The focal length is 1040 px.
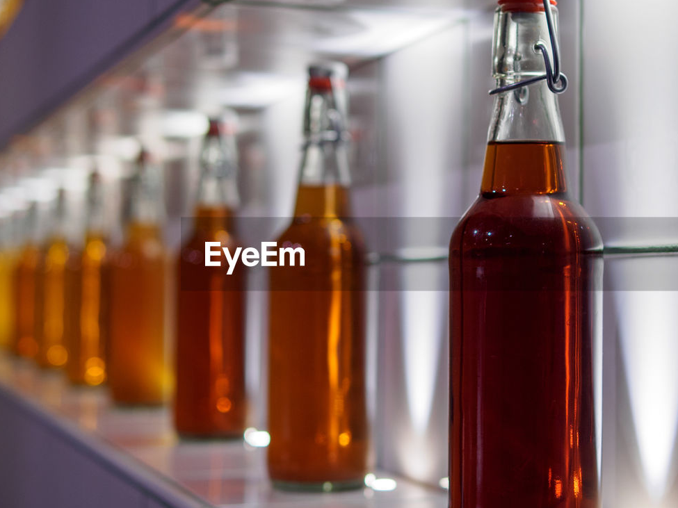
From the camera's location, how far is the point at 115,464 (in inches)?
29.8

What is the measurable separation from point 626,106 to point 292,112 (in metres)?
0.51

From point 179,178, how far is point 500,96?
3.04 ft

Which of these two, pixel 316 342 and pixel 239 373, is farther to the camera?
pixel 239 373

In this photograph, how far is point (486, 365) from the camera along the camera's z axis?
440 millimetres

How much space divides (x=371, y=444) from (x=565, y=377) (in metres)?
0.28

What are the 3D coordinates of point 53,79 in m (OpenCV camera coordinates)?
(-0.32, -0.19, 1.15)

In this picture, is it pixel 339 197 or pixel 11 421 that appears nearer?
pixel 339 197

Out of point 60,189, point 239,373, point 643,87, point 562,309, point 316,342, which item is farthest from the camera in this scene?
point 60,189

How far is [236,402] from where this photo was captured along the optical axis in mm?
900

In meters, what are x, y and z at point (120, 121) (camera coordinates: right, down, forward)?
(-0.24, -0.15, 1.13)

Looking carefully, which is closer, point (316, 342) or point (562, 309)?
point (562, 309)

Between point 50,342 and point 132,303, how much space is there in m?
0.44

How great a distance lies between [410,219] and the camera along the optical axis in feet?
2.58

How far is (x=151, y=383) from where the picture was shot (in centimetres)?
109

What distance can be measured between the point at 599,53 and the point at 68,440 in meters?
0.59

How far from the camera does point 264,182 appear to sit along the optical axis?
3.57ft

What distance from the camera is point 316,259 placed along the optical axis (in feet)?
2.20

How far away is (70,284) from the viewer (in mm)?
1397

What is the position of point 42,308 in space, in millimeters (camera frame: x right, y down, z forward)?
(-456, 83, 1589)

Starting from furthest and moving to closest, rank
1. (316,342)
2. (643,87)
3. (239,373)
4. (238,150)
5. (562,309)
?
(238,150)
(239,373)
(316,342)
(643,87)
(562,309)

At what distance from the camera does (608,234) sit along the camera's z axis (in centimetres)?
55

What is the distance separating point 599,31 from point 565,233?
0.59ft
